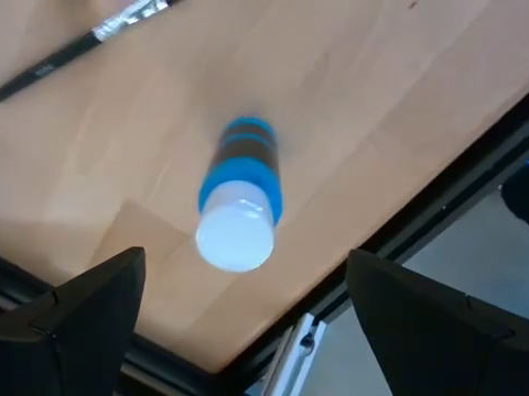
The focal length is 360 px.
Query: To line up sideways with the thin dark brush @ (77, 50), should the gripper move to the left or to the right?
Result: left
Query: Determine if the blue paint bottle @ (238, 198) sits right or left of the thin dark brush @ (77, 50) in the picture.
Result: right
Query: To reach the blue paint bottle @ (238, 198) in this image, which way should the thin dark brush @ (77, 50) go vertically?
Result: down
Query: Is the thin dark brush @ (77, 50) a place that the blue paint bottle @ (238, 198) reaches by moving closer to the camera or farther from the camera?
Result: farther
